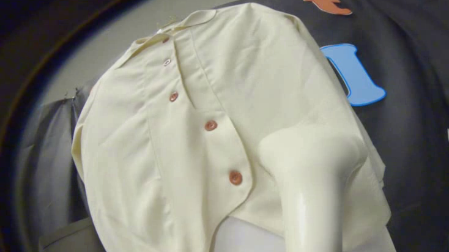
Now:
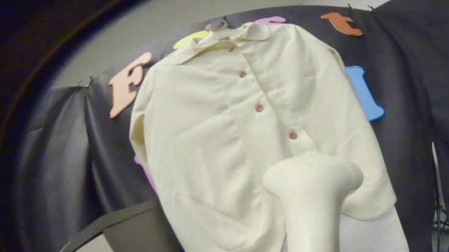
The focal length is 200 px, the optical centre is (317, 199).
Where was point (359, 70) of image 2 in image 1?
[351, 48]
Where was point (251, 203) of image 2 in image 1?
[163, 225]
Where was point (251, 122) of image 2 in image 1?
[163, 116]
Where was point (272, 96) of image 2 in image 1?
[193, 79]
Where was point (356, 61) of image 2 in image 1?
[346, 39]
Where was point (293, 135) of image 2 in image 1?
[212, 124]
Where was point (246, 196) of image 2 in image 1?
[156, 217]
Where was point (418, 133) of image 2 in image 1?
[429, 118]
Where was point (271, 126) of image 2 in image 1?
[181, 118]
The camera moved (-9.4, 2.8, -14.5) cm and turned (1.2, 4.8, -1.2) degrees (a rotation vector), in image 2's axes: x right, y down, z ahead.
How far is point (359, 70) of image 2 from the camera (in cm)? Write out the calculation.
Same point in image 1: (351, 48)
Lens distortion: too large to triangulate
Depth ~ 66.5 cm
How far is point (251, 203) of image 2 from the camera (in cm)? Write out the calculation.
Same point in image 1: (163, 225)
Lens distortion: too large to triangulate
Depth ~ 31.6 cm
